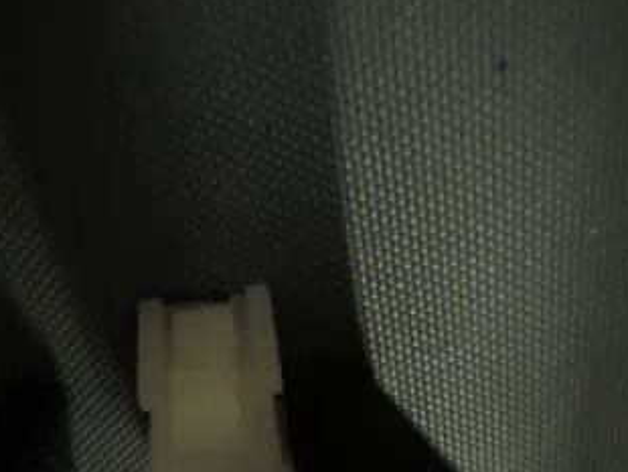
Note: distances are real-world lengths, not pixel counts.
distance between the spot at (49, 195) and the spot at (150, 136) ... 1.2 centimetres.
estimated depth of the spot at (29, 246) ... 12.0 centimetres.
lens-to-spot at (264, 270) distance ... 12.7 centimetres.
the spot at (539, 140) depth from viewpoint ... 12.4 centimetres.
depth reading for the spot at (584, 57) ... 11.9 centimetres.
viewer distance to the spot at (244, 59) ... 11.3 centimetres.
